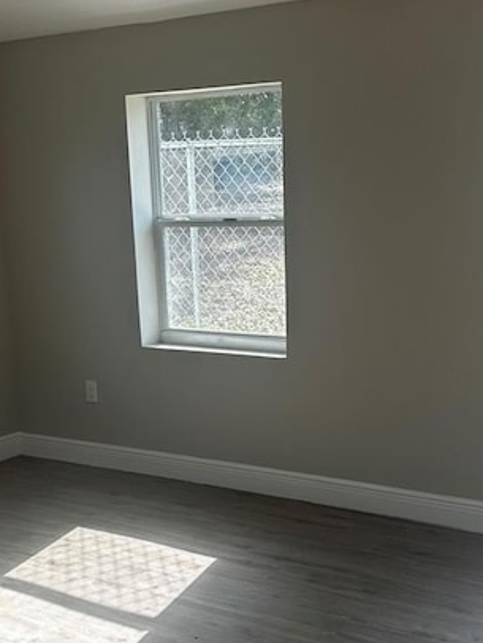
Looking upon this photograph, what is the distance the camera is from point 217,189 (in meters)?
4.48

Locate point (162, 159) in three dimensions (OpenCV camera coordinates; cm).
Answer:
(-39, -79, 466)

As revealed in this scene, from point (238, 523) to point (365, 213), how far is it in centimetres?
144

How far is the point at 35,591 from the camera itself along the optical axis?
3399 mm

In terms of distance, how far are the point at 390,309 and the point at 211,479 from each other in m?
1.30

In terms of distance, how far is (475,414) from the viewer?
3.79 meters

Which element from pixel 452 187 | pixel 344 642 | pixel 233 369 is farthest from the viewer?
pixel 233 369

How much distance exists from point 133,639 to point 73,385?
85.5 inches

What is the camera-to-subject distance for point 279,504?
4.25 metres

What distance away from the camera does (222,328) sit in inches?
181

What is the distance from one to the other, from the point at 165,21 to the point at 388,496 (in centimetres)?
237

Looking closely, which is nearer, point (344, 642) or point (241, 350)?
point (344, 642)

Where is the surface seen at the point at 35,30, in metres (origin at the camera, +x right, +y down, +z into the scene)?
(-1.01, -1.41, 4.67)

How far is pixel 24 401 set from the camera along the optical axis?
520cm

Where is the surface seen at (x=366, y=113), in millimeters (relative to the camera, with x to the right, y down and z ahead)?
(509, -841, 3879)

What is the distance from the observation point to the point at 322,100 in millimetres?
3971

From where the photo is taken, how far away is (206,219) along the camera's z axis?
4525 millimetres

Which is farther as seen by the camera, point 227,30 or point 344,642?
point 227,30

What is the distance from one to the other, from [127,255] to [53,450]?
124 centimetres

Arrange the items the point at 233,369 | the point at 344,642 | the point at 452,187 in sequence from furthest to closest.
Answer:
the point at 233,369
the point at 452,187
the point at 344,642

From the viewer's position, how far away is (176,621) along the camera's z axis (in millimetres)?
3129

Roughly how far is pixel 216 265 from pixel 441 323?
4.00 feet
